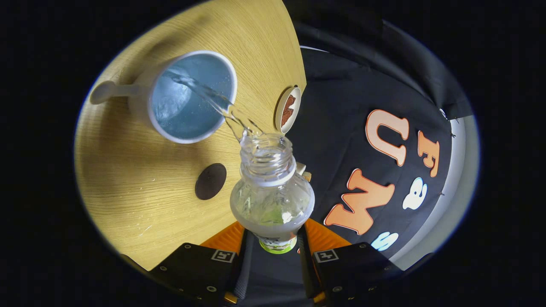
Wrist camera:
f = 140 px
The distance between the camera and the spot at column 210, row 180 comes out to 32.8 cm.
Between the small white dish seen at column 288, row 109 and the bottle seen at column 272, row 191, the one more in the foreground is the bottle.
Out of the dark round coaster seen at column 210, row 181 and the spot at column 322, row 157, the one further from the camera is the spot at column 322, row 157.
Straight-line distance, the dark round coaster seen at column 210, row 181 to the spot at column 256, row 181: 30.4 cm.
